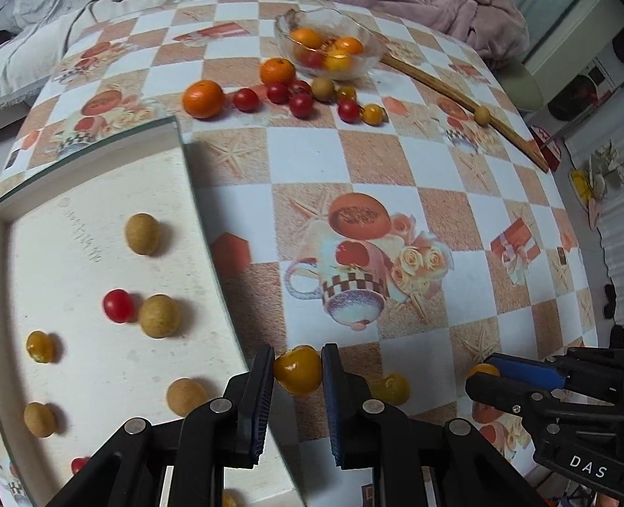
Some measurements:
- the depth at the spot at pixel [461, 492]?
[A] 0.8 inches [B] 1.6 inches [C] 0.4 inches
- B
- What's the camera's distance to the wooden stick at pixel [465, 101]?
[A] 12.4 inches [B] 41.3 inches [C] 22.6 inches [D] 6.8 inches
- A
- Judge whether the yellow tomato at pixel [299, 370] lies more than 7 inches away from the camera.
[A] No [B] Yes
- A
- From the wooden stick at pixel [465, 101], how far is the white tray at pixel [66, 223]?
[A] 18.8 inches [B] 7.6 inches [C] 12.0 inches [D] 29.5 inches
- A
- Which has the larger depth value, the red tomato at pixel [117, 305] or the longan at pixel [483, 115]?
[A] the red tomato [B] the longan
- B
- depth of the spot at pixel [332, 363]
[A] 13.8 inches [B] 4.0 inches [C] 7.4 inches [D] 2.1 inches
- B
- What's the length of the vector from the red tomato at pixel [117, 305] to the longan at pixel [483, 115]?
[A] 33.0 inches [B] 17.5 inches [C] 9.2 inches
- B
- I'm wondering how far the yellow tomato at pixel [299, 370] is from the spot at pixel [74, 283].
[A] 3.1 inches [B] 4.6 inches [C] 6.9 inches
- C
